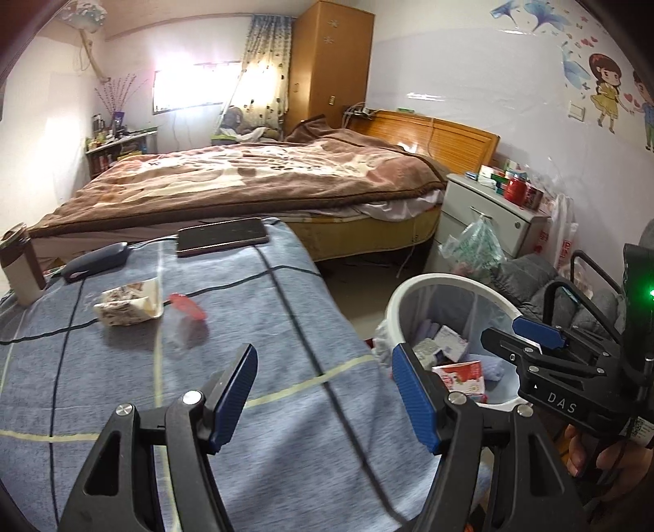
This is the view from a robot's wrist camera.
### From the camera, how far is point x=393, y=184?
96 cm

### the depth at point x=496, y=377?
29 cm

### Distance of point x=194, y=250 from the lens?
36 cm

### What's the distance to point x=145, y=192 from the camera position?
74 cm

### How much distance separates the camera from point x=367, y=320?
99 cm

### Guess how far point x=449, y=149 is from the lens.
117 cm

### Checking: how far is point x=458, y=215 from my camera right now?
86 cm

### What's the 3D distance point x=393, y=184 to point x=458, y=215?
29 cm

